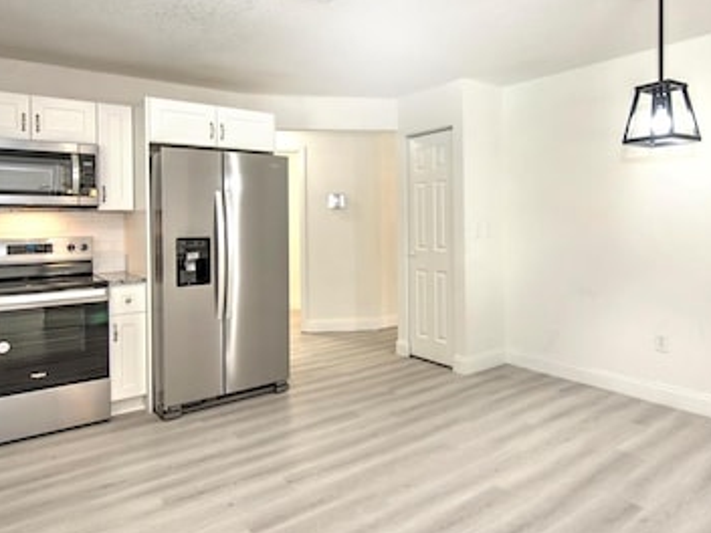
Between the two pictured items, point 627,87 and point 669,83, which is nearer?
point 669,83

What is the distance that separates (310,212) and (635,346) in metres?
4.05

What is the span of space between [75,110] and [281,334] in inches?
84.9

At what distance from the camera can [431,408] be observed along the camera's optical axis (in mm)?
3856

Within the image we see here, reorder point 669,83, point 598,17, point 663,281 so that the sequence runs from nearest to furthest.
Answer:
1. point 669,83
2. point 598,17
3. point 663,281

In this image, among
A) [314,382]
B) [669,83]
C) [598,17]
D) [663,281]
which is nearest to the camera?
[669,83]

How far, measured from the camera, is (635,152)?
3.78 meters

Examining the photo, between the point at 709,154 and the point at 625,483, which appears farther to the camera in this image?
the point at 709,154

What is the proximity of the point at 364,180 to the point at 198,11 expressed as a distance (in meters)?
3.94

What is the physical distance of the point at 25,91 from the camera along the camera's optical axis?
397cm

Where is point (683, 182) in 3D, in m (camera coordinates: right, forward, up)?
(2.22, 3.54, 0.57)

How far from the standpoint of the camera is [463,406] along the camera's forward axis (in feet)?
12.7

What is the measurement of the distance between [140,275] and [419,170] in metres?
2.57

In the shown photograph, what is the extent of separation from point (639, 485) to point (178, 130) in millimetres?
3505

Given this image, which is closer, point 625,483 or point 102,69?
point 625,483

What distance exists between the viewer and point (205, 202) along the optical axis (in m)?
3.87

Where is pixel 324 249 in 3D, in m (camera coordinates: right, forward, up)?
(-0.37, 6.79, 0.24)

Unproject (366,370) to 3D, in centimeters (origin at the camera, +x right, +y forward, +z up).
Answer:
(11, 487, -89)

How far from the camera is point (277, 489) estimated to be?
2816 mm

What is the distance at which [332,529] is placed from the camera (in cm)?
245

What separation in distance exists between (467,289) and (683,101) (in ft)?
7.65

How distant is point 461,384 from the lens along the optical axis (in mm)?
4371

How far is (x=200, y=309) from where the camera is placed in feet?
12.9
